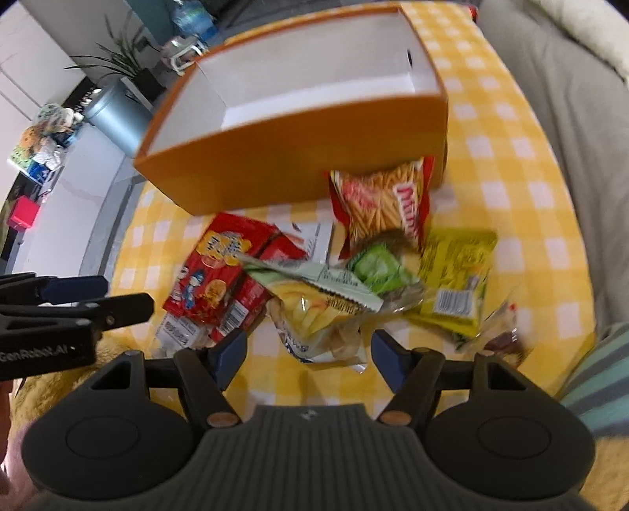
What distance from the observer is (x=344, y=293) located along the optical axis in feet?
0.580

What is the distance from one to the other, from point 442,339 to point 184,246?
29.4 centimetres

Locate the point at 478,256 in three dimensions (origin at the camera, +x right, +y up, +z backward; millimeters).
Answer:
(123, 7, -191)

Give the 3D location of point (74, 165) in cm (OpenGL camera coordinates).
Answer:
(-113.4, 48.0, -102.5)

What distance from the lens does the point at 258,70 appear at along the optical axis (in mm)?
351

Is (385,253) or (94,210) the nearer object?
(385,253)

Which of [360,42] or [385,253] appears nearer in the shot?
[385,253]

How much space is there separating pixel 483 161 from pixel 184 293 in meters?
0.329

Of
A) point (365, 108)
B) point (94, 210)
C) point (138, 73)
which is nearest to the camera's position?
point (365, 108)

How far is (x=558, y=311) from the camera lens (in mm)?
185

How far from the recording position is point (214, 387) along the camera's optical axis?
70mm

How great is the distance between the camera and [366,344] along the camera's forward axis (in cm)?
23.3

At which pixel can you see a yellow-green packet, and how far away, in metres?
[456, 267], 0.202 metres

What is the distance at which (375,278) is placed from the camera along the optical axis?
0.680ft

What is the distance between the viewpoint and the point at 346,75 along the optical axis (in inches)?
13.82

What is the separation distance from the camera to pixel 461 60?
32.3 cm

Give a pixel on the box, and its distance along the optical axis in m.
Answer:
(295, 157), 0.238 m

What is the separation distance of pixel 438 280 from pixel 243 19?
2.627 meters

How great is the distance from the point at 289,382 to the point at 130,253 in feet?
0.977
